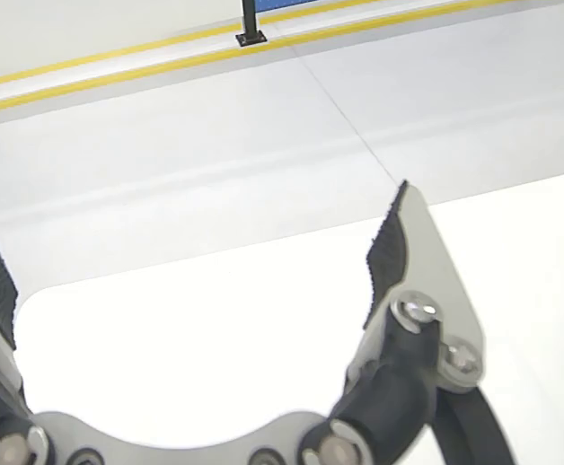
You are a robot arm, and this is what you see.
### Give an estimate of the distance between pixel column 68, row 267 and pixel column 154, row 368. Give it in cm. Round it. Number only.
102

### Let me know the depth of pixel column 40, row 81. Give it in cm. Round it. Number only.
187

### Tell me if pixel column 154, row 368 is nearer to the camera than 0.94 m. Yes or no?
Yes

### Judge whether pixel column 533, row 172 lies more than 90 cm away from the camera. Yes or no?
Yes

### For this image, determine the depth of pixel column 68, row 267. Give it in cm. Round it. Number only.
125

